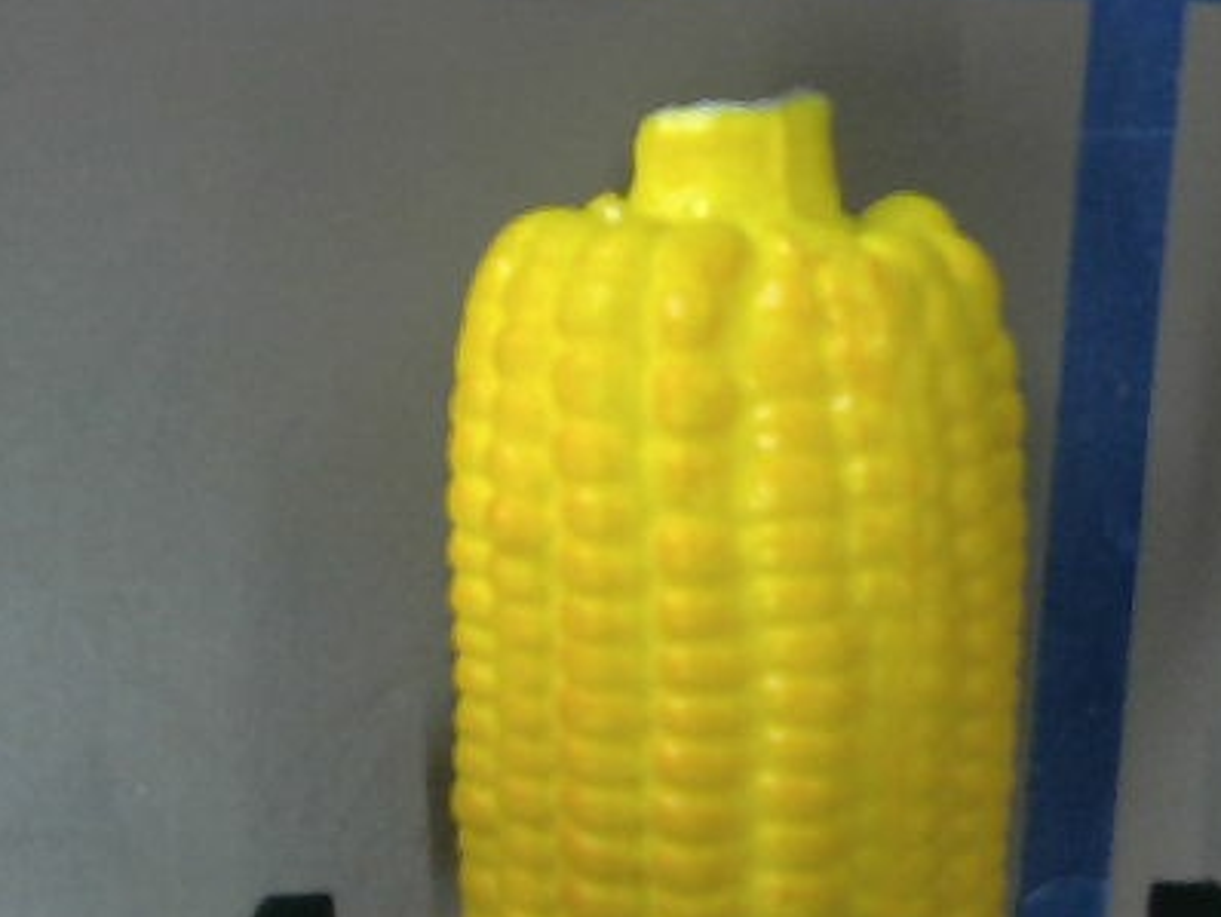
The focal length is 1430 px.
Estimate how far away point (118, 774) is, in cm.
15.6
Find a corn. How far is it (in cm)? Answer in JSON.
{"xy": [740, 415], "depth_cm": 10.6}
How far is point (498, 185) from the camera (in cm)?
14.6
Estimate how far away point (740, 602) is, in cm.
10.7
